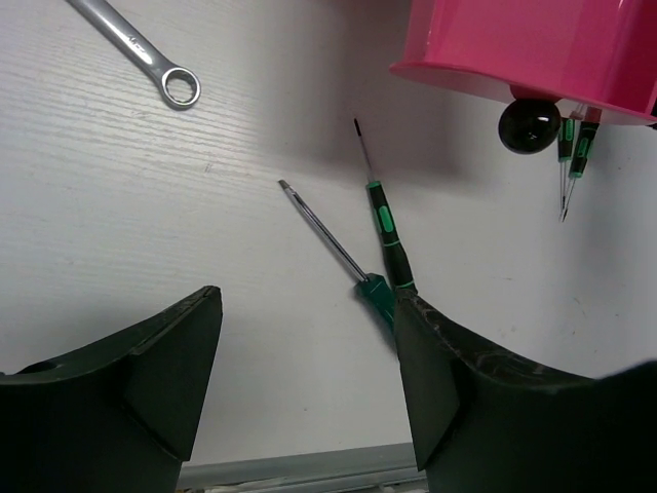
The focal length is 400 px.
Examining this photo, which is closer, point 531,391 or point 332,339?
point 531,391

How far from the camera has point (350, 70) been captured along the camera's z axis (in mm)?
301

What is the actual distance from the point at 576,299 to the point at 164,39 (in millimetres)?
467

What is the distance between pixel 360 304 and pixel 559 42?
216 mm

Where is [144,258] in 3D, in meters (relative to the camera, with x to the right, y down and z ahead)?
(-0.110, 0.005, 0.251)

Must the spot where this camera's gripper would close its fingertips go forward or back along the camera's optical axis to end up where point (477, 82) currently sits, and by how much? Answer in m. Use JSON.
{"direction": "forward", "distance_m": 0.041}

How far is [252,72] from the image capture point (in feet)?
0.885

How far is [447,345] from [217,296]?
0.086 m

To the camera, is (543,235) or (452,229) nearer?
(452,229)

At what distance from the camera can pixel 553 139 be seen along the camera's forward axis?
0.213 meters

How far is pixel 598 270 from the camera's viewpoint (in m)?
0.458

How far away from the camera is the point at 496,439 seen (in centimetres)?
6.2

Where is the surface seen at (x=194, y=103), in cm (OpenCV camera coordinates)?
(-8.0, -9.4, 25.5)

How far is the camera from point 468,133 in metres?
0.356

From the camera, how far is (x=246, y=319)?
283 mm

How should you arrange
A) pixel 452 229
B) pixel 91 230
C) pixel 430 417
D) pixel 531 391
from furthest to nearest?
pixel 452 229, pixel 91 230, pixel 430 417, pixel 531 391

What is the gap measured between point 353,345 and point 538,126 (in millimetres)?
202

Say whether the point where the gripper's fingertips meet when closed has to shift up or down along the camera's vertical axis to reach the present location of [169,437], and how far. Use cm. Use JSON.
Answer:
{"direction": "down", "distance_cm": 3.0}

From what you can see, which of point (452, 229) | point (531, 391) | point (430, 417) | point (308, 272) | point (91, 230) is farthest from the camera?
point (452, 229)

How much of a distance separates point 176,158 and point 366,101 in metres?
0.150

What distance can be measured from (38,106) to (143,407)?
0.212 metres

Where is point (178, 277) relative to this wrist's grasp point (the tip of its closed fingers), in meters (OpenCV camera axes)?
(-0.087, 0.001, 0.111)

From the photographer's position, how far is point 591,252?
44.9 centimetres

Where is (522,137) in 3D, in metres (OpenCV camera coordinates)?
(0.106, -0.060, 0.210)

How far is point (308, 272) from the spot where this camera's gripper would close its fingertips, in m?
0.151

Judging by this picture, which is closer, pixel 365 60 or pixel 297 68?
pixel 297 68

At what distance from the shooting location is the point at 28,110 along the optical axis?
0.219m
